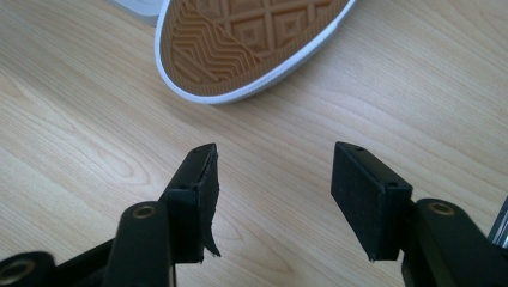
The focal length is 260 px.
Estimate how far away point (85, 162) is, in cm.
18.8
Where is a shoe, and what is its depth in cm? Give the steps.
Position in the image: (234, 44)
Edge pixels: (155, 52), (314, 52)
Span in pixels = 314 − 155 = 159 px
Real span ≈ 9.7 cm
Depth = focal length × real span / span in pixels = 260 × 9.7 / 159 = 15.9 cm
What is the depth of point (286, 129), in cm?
18.7
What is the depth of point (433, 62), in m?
0.190
